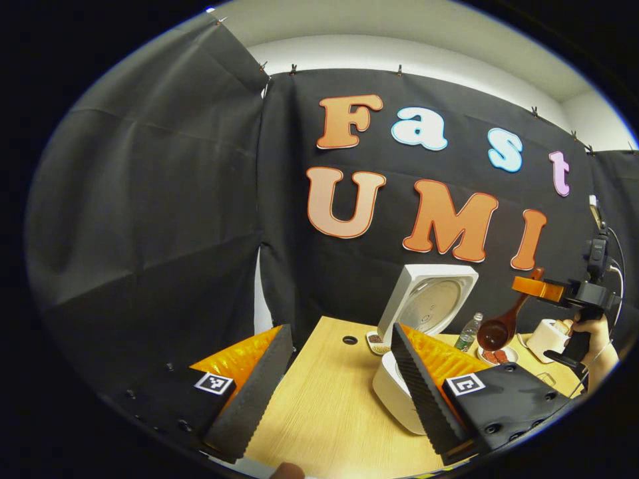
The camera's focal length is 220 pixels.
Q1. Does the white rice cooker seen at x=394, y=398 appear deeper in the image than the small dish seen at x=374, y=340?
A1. no

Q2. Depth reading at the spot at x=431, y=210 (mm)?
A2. The spot at x=431, y=210 sits 691 mm from the camera.

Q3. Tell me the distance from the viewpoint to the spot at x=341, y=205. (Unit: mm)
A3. The camera sees the spot at x=341, y=205 at a depth of 813 mm.

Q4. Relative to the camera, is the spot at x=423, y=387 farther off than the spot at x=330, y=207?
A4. no

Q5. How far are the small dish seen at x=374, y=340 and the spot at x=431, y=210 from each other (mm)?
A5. As the crow flies, the small dish seen at x=374, y=340 to the spot at x=431, y=210 is 579 mm.

